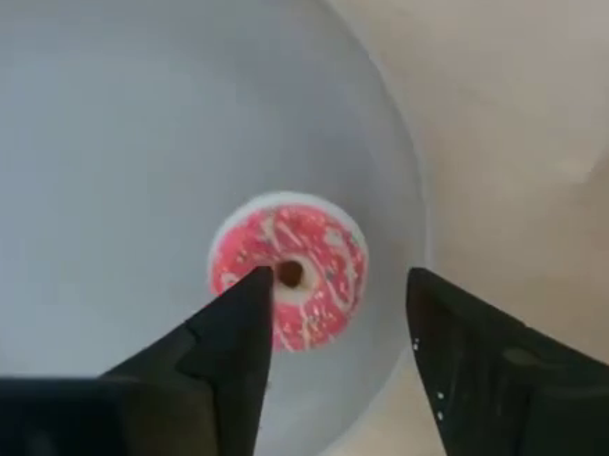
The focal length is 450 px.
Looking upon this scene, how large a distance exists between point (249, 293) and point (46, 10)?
0.101m

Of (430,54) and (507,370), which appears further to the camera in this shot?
(430,54)

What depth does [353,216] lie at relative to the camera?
139mm

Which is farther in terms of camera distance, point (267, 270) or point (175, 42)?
point (175, 42)

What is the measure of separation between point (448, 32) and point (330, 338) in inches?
3.81

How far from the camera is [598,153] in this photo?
0.142 meters

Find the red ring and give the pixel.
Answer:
(290,276)

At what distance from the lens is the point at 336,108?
0.128 m

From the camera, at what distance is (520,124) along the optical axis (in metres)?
0.139

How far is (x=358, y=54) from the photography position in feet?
0.392

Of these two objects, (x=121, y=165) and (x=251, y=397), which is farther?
(x=121, y=165)

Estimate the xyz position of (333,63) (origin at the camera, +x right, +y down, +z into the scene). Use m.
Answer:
(0.008, -0.045, 0.122)

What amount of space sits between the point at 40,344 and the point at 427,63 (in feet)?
0.513

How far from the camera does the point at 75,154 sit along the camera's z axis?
0.136 metres

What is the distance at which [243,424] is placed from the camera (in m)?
0.075

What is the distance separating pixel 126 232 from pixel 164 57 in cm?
5.5

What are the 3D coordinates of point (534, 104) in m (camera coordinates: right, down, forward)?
(0.071, -0.038, 0.137)

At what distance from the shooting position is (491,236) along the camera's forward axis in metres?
0.148
